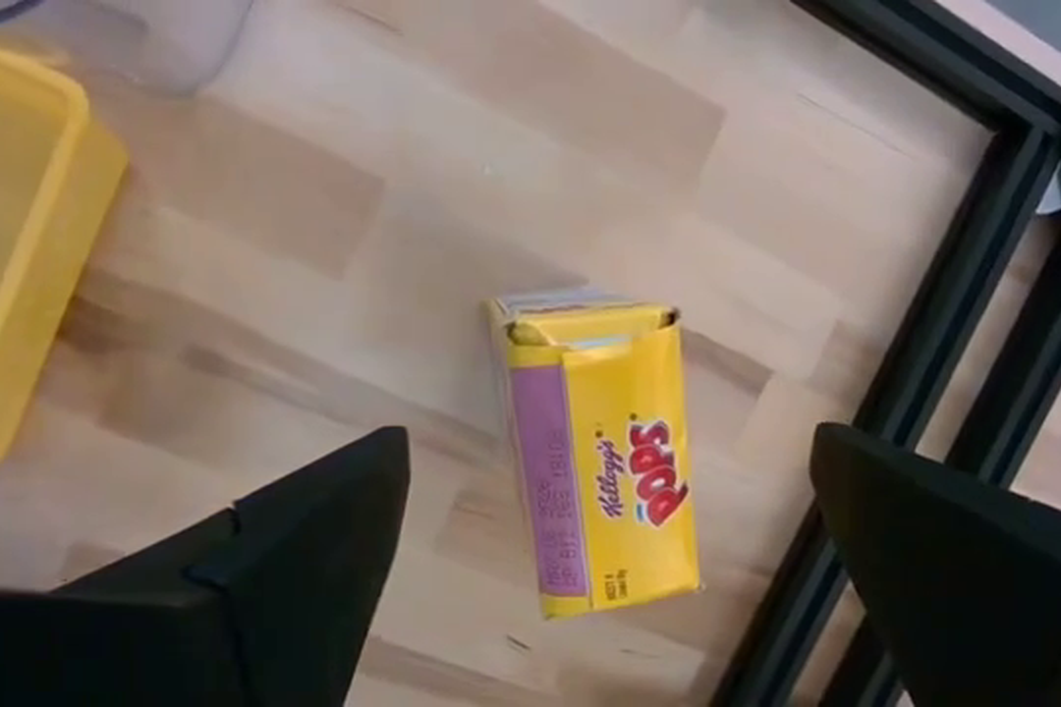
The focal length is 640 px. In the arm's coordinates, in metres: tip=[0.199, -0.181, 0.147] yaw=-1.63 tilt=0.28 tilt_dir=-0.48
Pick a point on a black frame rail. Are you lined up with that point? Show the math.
Black frame rail: at (1056, 128)
Where the gripper would land: (596, 423)
Gap right in the picture ≈ 0.217 m
Gap up in the picture ≈ 0.098 m
Picture right, in the arm's axes = (cos(yaw), sin(yaw)) = (cos(-1.63), sin(-1.63)) = (-0.059, -0.998)
Picture up, in the arm's axes = (-sin(yaw), cos(yaw)) = (0.998, -0.059)
Move = gap right · picture right + gap up · picture up = 0.217 · (-0.059, -0.998) + 0.098 · (0.998, -0.059) = (0.085, -0.222) m
New position = tip + move = (0.199, -0.181) + (0.085, -0.222) = (0.284, -0.403) m
Length of the move = √(0.085² + (-0.222)²) = 0.238 m
Lined up (within 0.02 m)? 0.238 ≥ 0.02, so no
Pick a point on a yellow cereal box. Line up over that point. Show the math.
Yellow cereal box: at (584, 342)
Where the gripper would land: (596, 423)
Gap right in the picture ≈ -0.003 m
Gap up in the picture ≈ 0.017 m
Picture right, in the arm's axes = (cos(yaw), sin(yaw)) = (cos(-1.63), sin(-1.63)) = (-0.059, -0.998)
Picture up, in the arm's axes = (-sin(yaw), cos(yaw)) = (0.998, -0.059)
Move = gap right · picture right + gap up · picture up = -0.003 · (-0.059, -0.998) + 0.017 · (0.998, -0.059) = (0.017, 0.002) m
New position = tip + move = (0.199, -0.181) + (0.017, 0.002) = (0.216, -0.179) m
Length of the move = √(0.017² + 0.002²) = 0.017 m
Lined up before moving (within 0.02 m)? 0.017 < 0.02, so yes
